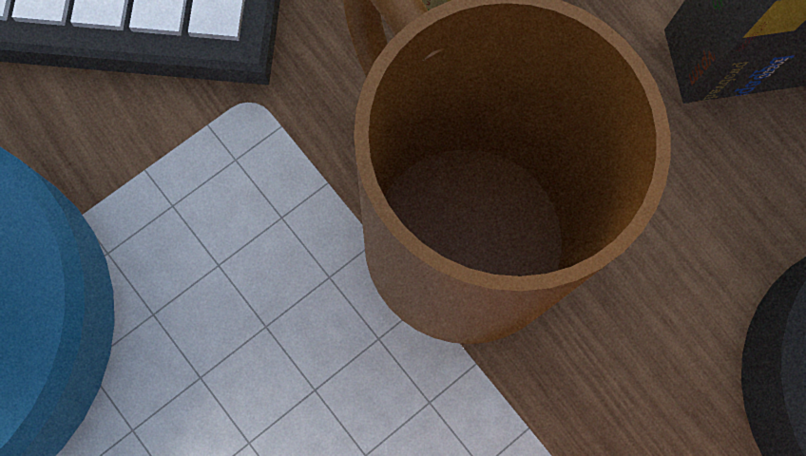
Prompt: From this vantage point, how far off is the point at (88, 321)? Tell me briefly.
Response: Maybe 23.8 centimetres.

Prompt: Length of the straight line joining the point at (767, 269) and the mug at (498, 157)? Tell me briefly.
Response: I get 9.5 centimetres.

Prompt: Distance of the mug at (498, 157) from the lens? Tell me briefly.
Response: The camera is 27.7 centimetres from the mug at (498, 157).

